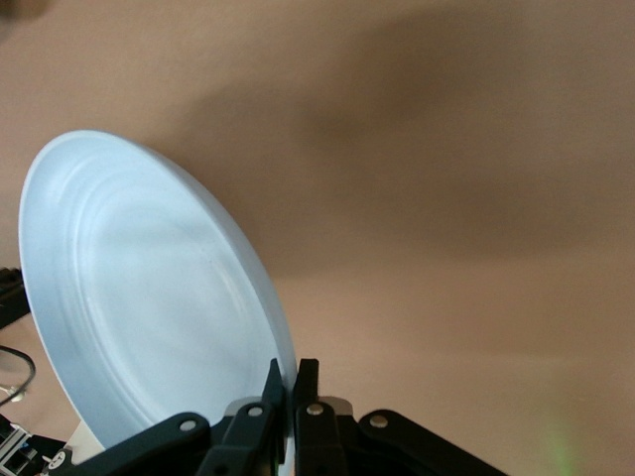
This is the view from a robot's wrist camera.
Report the depth value at the blue plate at <149, 297>. (in centimetres) Round it. Don't use digits. Answer: twenty-three centimetres
Depth to the surface at <254, 447>, please. (in centimetres) Round it. Don't use digits. Answer: nine centimetres
What's the spatial distance between the surface at <254, 447> and the blue plate at <149, 297> (centimetres)? Round it. Don't use digits. Answer: sixteen centimetres
Quick one: the surface at <418, 233> nearer the lens than the surface at <106, 197>? Return a boolean. Answer: false
What's the camera depth reading for the surface at <61, 97> (centimetres)? Round it. Don't use digits. Answer: thirty-seven centimetres
Depth of the surface at <516, 275> from the viewer (centimetres)? Round it. Don't use digits. Answer: thirty-four centimetres
please estimate depth for the surface at <403, 269>
(in centimetres) Round it. Don't use digits. Answer: thirty-seven centimetres
In this photo, does the surface at <233, 363> lie less than 50 centimetres from the point the shot was taken from? Return a boolean. Answer: true
